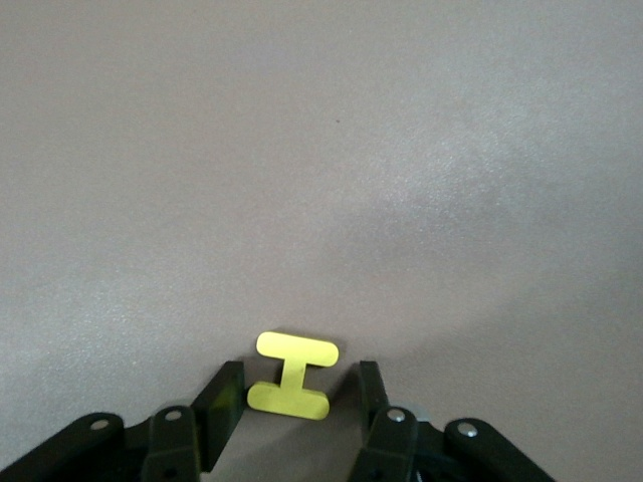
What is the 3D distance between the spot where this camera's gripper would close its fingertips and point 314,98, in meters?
0.124

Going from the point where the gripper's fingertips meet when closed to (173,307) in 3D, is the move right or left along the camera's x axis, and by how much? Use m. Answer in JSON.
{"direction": "left", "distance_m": 0.050}

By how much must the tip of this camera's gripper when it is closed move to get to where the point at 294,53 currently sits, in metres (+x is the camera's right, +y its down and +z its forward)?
(-0.002, -0.144, 0.002)

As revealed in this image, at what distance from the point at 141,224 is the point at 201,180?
3.0 cm

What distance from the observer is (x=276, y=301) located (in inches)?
6.14

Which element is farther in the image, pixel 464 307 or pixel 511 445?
pixel 464 307

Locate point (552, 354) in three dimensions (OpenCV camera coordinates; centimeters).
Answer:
(9.2, 4.5, 15.7)

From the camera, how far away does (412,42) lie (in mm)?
168

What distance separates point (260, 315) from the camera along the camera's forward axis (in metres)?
0.155

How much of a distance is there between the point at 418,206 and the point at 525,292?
0.056m

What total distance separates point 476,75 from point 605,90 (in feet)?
0.186

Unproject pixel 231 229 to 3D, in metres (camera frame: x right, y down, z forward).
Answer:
(-0.038, -0.006, 0.158)

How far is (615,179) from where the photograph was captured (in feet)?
0.539

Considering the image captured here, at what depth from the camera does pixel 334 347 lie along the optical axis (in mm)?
149

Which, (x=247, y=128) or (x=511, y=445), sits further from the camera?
(x=247, y=128)

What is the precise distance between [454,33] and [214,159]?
0.385ft

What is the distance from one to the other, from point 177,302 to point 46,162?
0.080 m

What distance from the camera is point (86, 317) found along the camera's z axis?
0.154m

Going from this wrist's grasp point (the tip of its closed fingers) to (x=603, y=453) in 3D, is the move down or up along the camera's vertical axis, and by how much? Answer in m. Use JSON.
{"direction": "down", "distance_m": 0.020}

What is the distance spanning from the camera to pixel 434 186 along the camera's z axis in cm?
16.2

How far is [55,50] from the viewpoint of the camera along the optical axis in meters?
0.164

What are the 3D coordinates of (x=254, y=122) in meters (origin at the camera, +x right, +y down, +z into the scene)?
(-0.029, -0.052, 0.163)

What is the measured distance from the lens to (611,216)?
16.3cm

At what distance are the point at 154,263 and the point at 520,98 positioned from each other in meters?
0.169

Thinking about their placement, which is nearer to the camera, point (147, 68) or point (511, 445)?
point (511, 445)
